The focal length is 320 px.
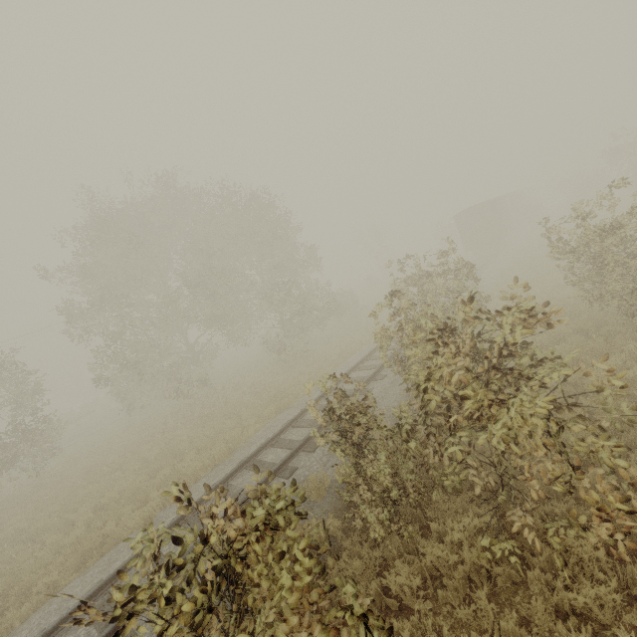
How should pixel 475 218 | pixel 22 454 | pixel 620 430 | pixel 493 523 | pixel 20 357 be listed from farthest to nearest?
pixel 20 357 > pixel 475 218 > pixel 22 454 > pixel 493 523 > pixel 620 430

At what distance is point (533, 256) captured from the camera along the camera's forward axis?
78.2ft

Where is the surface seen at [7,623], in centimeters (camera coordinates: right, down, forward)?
(-719, 705, 736)

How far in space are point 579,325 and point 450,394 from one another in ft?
28.7

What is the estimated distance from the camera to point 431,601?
4.84 m

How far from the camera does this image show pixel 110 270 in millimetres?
18922

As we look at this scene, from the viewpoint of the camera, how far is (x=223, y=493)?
13.1 ft

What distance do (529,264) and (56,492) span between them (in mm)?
29665

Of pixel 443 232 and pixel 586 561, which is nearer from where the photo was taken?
pixel 586 561

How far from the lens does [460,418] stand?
4.57m

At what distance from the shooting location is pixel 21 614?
747 cm

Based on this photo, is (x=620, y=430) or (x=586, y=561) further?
(x=620, y=430)

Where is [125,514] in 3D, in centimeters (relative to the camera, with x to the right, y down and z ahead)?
(-633, 643, 1047)

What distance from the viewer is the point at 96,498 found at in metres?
12.4

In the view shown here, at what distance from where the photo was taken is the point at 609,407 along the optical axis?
188 inches

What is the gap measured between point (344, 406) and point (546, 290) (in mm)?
14086

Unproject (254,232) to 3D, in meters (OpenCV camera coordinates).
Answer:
(-4.07, -5.46, 20.20)

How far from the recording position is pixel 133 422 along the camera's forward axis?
21.7m

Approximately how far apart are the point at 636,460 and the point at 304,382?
12.6m

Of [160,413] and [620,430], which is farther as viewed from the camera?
[160,413]

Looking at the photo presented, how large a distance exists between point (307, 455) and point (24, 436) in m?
16.0

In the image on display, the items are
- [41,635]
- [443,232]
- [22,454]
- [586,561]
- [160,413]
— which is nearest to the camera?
[586,561]
